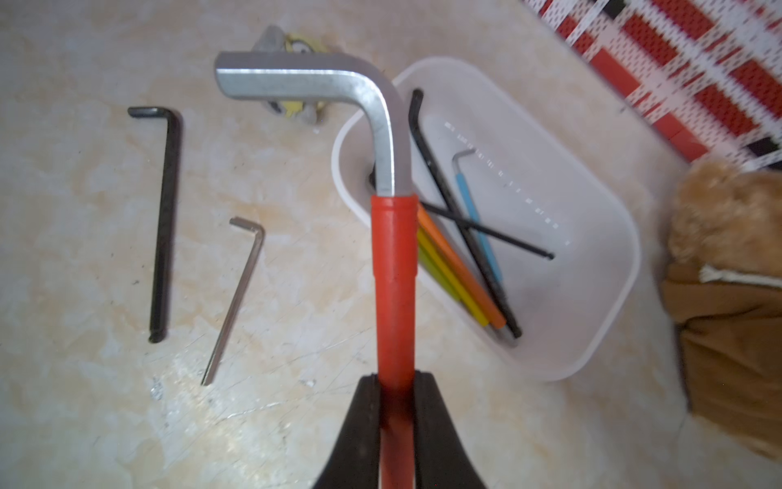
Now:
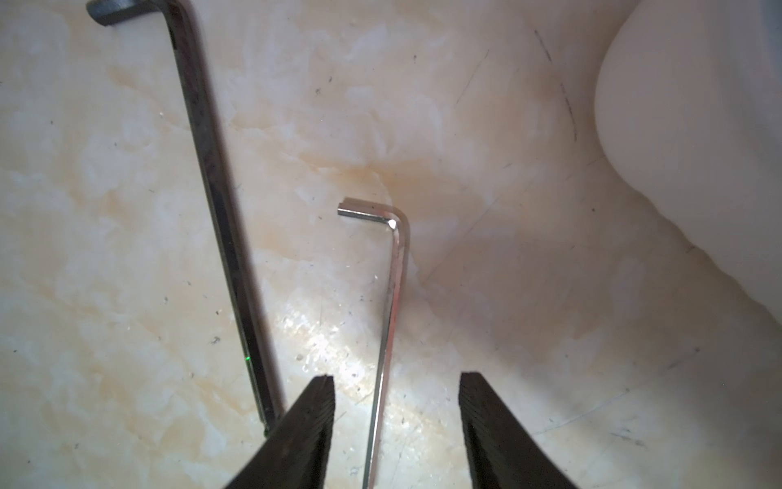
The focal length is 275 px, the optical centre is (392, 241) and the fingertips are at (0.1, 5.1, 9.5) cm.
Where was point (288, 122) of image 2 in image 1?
[216, 178]
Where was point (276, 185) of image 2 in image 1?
[200, 205]
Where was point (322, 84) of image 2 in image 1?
[238, 165]
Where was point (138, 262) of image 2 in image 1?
[101, 232]
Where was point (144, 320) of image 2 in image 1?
[91, 265]
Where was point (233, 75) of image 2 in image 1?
[194, 152]
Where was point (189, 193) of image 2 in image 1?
[149, 201]
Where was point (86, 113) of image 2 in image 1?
[103, 152]
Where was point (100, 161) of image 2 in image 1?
[101, 176]
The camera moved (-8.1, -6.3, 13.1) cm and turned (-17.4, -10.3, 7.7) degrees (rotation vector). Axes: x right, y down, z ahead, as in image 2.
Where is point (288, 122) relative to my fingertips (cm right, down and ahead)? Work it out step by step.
In image 1: (216, 178)
Lens distortion: small
With the camera's turn undone = (216, 178) rotated by (17.4, 10.3, -7.7) degrees = (253, 115)
Parallax in x = 253 - 288 = -35 px
Pixels from centre = 253 - 392 = -139 px
Depth = (focal length · move right - pixels from centre · move ahead) / parallax = (275 · (-8.1) - (-139) · 13.1) / (-35) = (-2227.5 - (-1820.9)) / (-35) = -406.6 / (-35) = 11.6 cm
Right of the camera ≈ -4.4 cm
Down from the camera ≈ -4.7 cm
From the fingertips = (right, down, depth) - fingertips = (-4.4, -4.7, 11.6) - (0.1, 5.1, 9.5) = (-4.5, -9.8, 2.1) cm
Between the fingers? no
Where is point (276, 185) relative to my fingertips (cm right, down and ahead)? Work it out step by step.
In image 1: (200, 205)
Lens distortion: small
With the camera's turn undone = (200, 205) rotated by (17.4, 10.3, -7.7) degrees = (247, 146)
Parallax in y = 146 - 185 = -39 px
Pixels from centre = 146 - 241 = -95 px
Depth = (focal length · move down - pixels from centre · move ahead) / parallax = (275 · (-6.3) - (-95) · 13.1) / (-39) = (-1732.5 - (-1244.5)) / (-39) = -488 / (-39) = 12.5 cm
Right of the camera ≈ -5.3 cm
Down from the camera ≈ -2.4 cm
From the fingertips = (right, down, depth) - fingertips = (-5.3, -2.4, 12.5) - (0.1, 5.1, 9.5) = (-5.4, -7.5, 3.0) cm
Between the fingers? no
